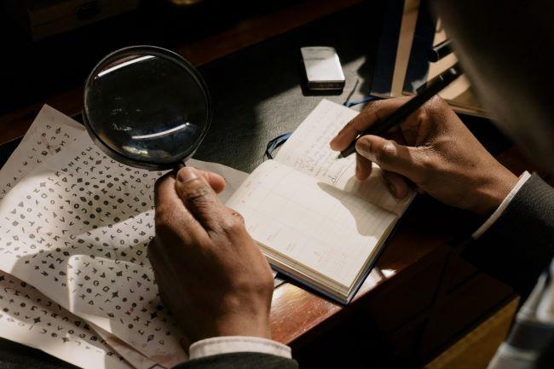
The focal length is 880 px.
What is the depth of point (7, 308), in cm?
68.3
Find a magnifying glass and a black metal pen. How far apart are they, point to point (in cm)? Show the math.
Magnifying glass: at (147, 107), depth: about 70.6 cm
Black metal pen: at (407, 106), depth: about 77.0 cm
Difference across the image: about 21.7 cm
Depth difference = 77.0 - 70.6 = 6.4 cm
Distance = sqrt(difference across the image^2 + depth difference^2) = sqrt(21.7^2 + 6.4^2) = 22.6 cm
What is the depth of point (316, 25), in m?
0.98
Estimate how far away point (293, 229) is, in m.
0.75
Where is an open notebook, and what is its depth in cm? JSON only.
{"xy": [319, 209], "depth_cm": 76.9}
